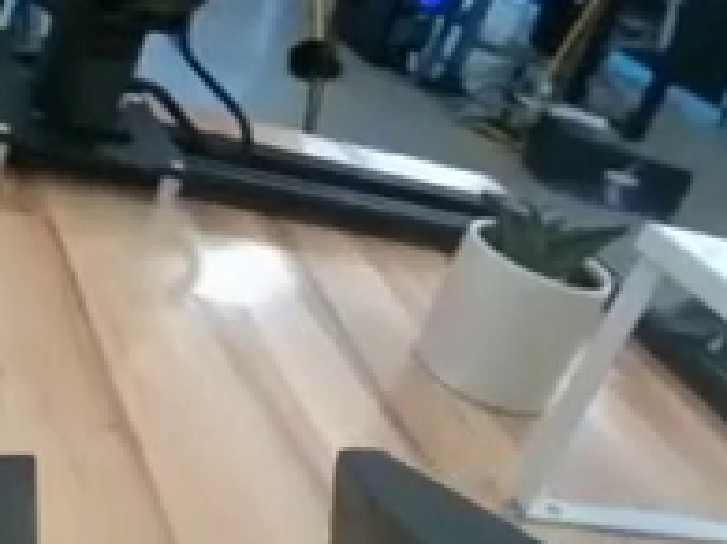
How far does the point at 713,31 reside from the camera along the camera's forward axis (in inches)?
197.22

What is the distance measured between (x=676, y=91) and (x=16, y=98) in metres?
4.757

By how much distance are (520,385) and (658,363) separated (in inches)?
7.39

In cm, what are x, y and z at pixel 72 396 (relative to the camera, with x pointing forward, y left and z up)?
(48.4, 11.9, -5.1)

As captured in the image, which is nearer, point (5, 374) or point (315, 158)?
point (5, 374)

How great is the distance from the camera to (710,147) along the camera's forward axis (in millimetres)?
5214

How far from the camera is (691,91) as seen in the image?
511.1 cm

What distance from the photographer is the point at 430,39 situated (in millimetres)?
5022

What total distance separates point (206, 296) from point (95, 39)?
16.8 centimetres

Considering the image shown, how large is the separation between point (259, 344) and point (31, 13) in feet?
1.172

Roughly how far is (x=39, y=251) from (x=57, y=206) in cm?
6.1

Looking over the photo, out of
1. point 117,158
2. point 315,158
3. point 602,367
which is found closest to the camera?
point 602,367

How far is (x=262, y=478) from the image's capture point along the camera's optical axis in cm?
49.0

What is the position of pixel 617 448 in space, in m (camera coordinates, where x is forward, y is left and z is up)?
(0.654, -0.123, -0.090)

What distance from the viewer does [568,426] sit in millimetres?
543

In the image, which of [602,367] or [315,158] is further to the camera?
[315,158]

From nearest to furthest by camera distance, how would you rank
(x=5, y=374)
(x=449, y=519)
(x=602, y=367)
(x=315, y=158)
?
(x=449, y=519) → (x=5, y=374) → (x=602, y=367) → (x=315, y=158)

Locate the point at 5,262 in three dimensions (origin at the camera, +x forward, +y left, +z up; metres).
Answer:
(0.564, 0.172, 0.005)

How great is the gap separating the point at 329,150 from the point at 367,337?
0.286 metres

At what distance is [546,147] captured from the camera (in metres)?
4.574

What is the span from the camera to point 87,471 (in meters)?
0.443

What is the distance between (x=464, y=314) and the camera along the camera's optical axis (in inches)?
24.98
